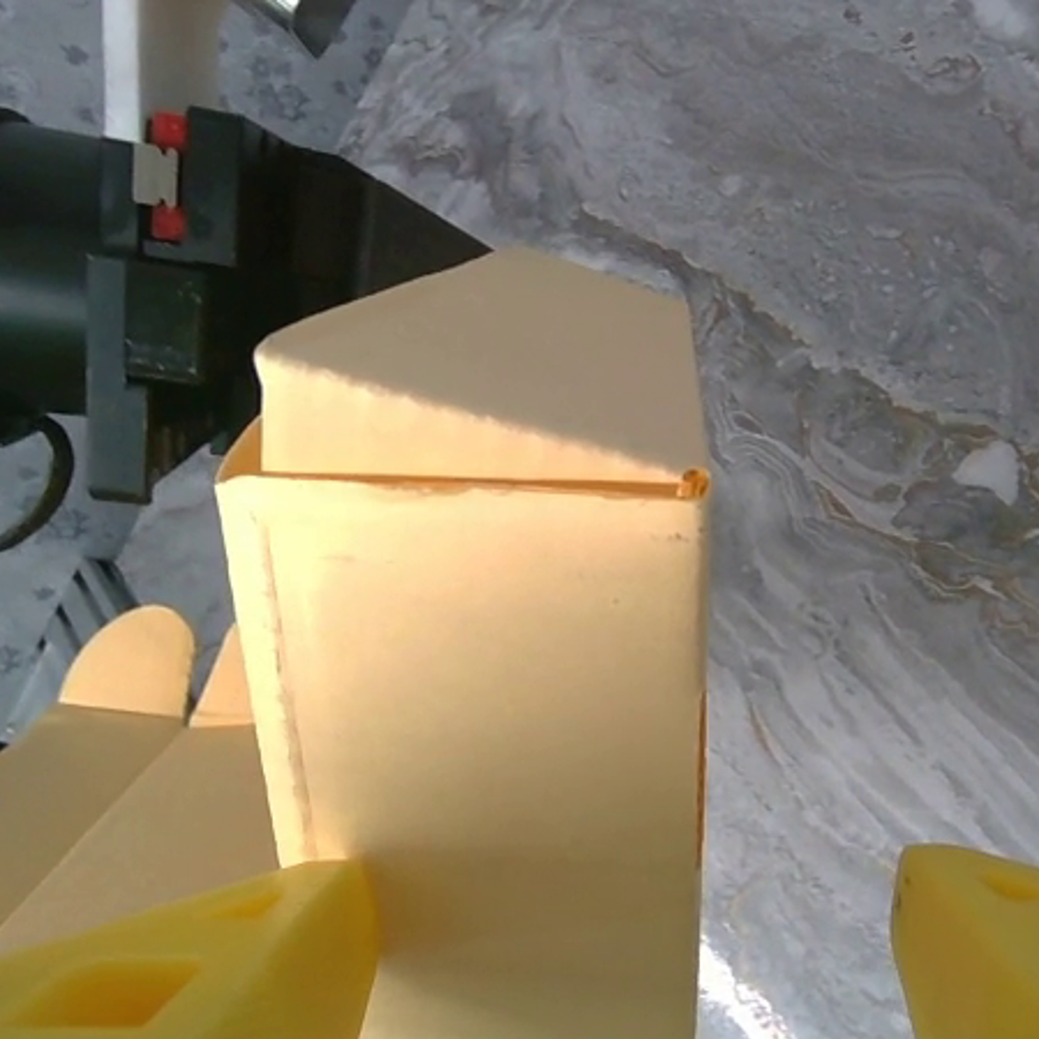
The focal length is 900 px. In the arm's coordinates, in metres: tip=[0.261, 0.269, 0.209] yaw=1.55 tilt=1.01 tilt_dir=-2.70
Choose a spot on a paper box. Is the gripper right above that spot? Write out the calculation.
Paper box: pixel (465, 495)
Spot straight below the gripper: (629, 896)
Error right in the image ≈ 0.009 m (as if seen from straight overhead; perspective puts the point's pixel left of the landing spot)
Error up in the image ≈ 0.029 m
Image right, in the arm's axes = (cos(yaw), sin(yaw)) = (cos(1.55), sin(1.55)) = (0.021, 1.000)
Image up, in the arm's axes = (-sin(yaw), cos(yaw)) = (-1.000, 0.021)
Move = error right · image right + error up · image up = 0.009 · (0.021, 1.000) + 0.029 · (-1.000, 0.021) = (-0.029, 0.010) m
Target = tip + move = (0.261, 0.269) + (-0.029, 0.010) = (0.232, 0.279) m
Distance to move = √((-0.029)² + 0.010²) = 0.031 m
Lined up (within 0.02 m)? 0.031 ≥ 0.02, so no
